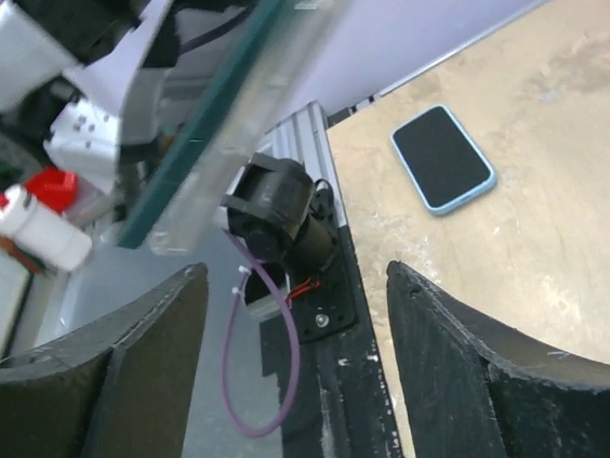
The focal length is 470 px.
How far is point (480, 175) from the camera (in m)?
0.48
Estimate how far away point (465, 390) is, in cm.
7.6
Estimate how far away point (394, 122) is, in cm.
61.6
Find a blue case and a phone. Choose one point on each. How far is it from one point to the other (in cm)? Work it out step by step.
Blue case: pixel (486, 186), depth ≈ 46.8 cm
Phone: pixel (450, 170), depth ≈ 50.3 cm
Offset across the image ≈ 3.2 cm
Depth offset = 50.3 - 46.8 = 3.5 cm
Distance = √(offset across the image² + depth offset²) = √(3.2² + 3.5²) = 4.7 cm
